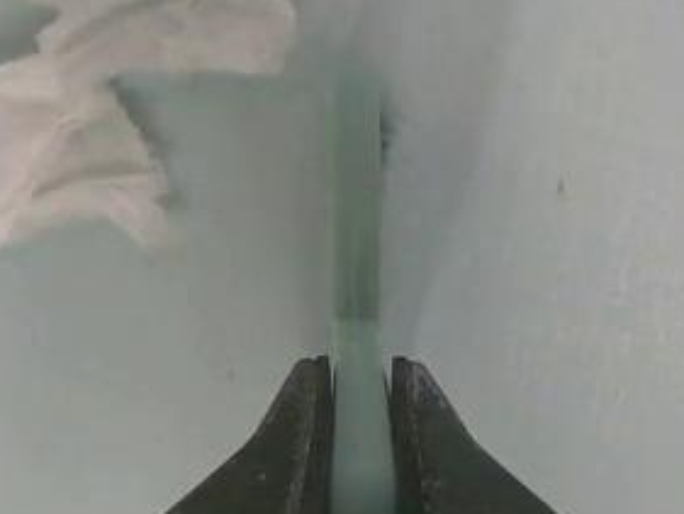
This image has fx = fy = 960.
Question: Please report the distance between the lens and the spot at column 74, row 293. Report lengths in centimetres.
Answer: 29.5 cm

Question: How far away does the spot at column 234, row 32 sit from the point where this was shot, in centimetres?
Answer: 27.8 cm

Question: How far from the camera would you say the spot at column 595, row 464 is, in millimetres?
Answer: 291 mm

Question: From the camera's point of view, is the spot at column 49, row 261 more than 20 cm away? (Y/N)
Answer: Y

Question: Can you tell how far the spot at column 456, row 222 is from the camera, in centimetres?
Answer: 28.3 cm

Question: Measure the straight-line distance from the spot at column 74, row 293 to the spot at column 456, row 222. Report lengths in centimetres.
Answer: 11.9 cm

